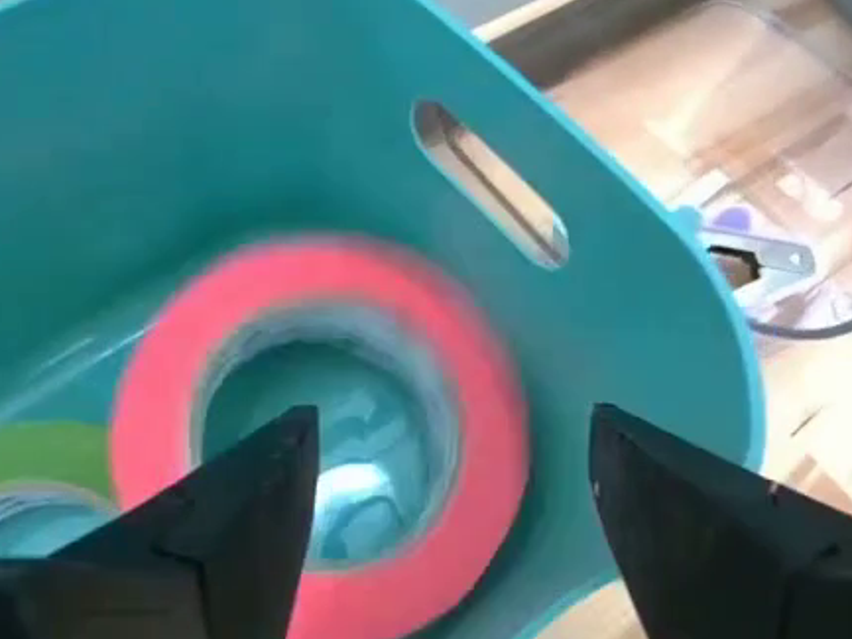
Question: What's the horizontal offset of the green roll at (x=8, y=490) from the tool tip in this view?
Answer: About 0.136 meters left.

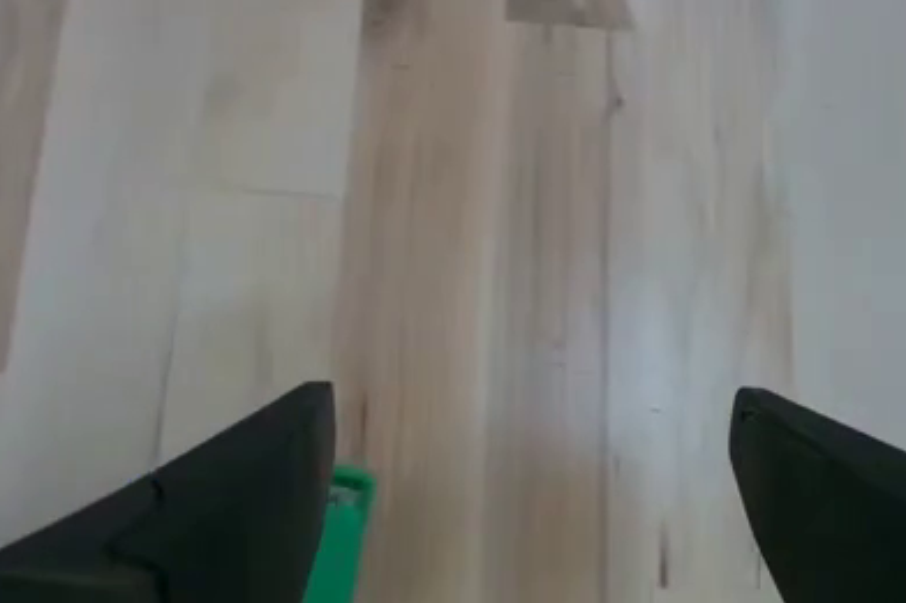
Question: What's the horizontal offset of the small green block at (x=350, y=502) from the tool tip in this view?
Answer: About 0.039 meters left.

